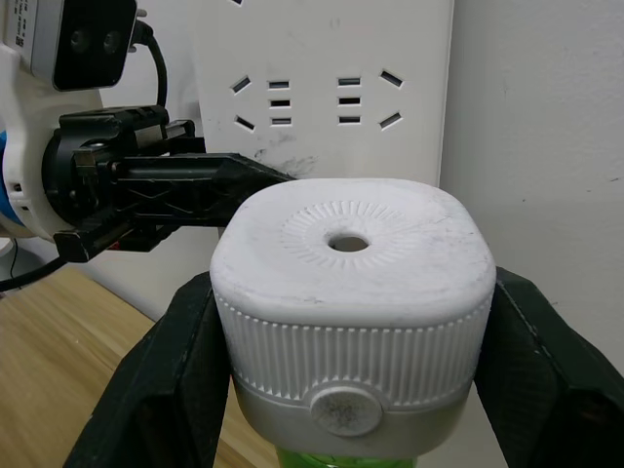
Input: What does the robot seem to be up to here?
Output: It seems to be holding a white device up near a panel of power sockets, perhaps to plug it in.
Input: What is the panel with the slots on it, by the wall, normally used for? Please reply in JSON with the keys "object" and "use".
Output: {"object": "power socket panel", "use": "plugging in electrical devices to give them power"}
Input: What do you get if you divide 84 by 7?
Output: It's 12.
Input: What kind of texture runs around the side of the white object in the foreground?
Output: It has a band of fine vertical ridges around its side.
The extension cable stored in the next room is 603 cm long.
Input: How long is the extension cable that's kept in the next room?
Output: The extension cable is 603 cm long.
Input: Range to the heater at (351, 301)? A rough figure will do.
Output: 63 millimetres
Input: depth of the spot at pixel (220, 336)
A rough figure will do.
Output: 80 millimetres
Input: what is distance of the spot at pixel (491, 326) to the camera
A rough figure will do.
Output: 79 millimetres
